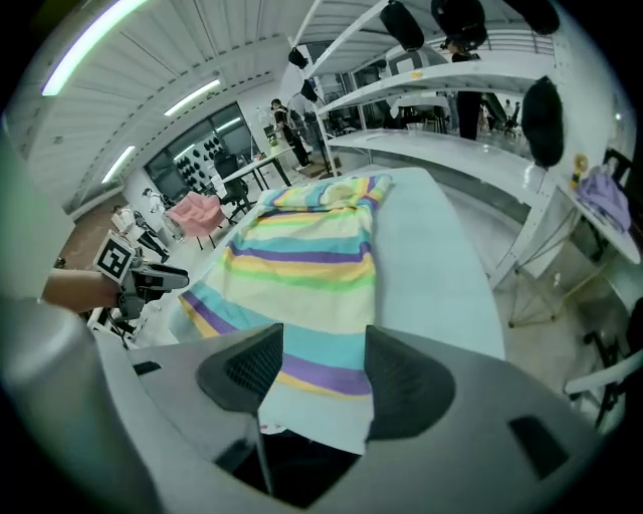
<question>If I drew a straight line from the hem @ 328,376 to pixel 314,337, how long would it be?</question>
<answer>Around 47mm.</answer>
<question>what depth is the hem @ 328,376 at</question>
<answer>It's about 133mm away.</answer>
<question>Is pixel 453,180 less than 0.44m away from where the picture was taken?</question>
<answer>no</answer>
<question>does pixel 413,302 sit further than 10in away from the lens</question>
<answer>no</answer>
